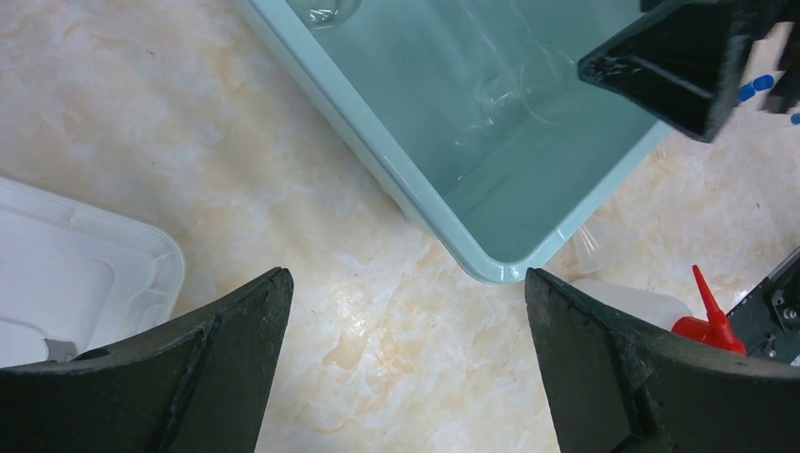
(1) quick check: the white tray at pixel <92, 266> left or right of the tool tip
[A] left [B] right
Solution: A
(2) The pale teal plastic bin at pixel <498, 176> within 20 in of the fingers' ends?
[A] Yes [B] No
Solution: A
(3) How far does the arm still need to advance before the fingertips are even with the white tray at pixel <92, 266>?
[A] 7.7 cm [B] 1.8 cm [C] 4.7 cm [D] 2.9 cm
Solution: A
